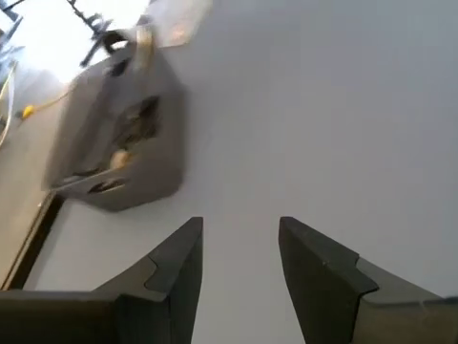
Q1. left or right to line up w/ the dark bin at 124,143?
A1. left

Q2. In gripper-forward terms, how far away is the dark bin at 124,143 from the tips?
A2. 28.5 centimetres

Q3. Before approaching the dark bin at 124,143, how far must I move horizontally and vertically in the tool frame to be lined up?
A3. 12.2 centimetres left / 4.1 centimetres down

